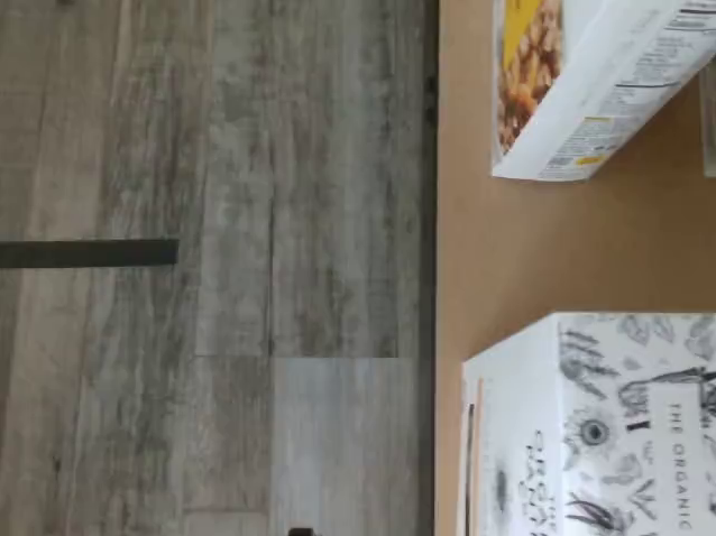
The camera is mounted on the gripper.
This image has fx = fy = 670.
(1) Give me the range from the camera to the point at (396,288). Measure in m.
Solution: 0.462
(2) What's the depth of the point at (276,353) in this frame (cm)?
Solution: 44.9
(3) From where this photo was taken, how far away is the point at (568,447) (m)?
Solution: 0.193
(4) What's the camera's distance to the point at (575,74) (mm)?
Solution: 279
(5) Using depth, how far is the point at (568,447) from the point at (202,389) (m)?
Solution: 0.299
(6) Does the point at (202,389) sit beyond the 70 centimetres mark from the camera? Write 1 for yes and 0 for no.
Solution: 0
